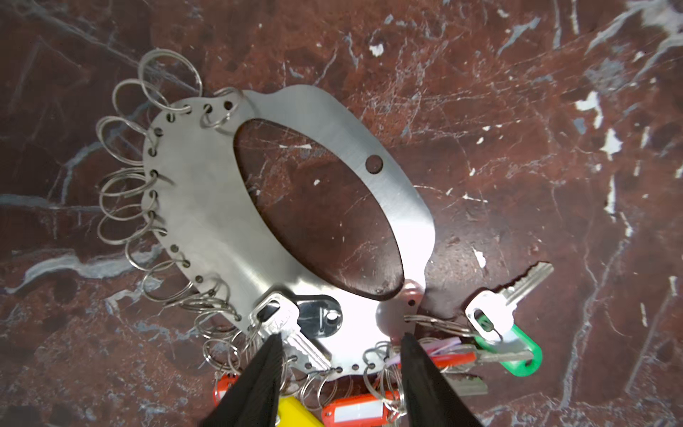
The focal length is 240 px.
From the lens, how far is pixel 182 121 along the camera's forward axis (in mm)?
117

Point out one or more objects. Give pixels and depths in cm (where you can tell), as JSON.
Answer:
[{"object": "keyring", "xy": [206, 206]}, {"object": "springy split rings", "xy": [211, 305]}, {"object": "table", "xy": [518, 110], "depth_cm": 11.8}, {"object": "silver key", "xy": [285, 321], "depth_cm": 13.2}, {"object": "keys", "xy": [497, 309], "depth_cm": 13.5}]

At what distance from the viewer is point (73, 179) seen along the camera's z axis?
123 mm

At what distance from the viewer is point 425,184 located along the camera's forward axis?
4.91 inches

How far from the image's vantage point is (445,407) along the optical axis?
2.38 inches

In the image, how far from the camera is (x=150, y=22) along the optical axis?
11.0 centimetres

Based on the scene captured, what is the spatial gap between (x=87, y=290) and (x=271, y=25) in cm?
16.5

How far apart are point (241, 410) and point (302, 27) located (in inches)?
5.38

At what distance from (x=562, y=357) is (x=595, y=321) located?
0.027m

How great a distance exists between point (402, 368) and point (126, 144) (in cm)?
16.0

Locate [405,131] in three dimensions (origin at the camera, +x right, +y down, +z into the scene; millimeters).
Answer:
(33, -38, 120)

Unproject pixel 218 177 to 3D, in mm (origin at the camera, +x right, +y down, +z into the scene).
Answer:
(-62, -17, 122)

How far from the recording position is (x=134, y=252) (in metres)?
0.130

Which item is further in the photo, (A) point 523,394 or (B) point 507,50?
(A) point 523,394

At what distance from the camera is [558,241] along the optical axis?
0.131m

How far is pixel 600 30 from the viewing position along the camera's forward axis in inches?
4.40
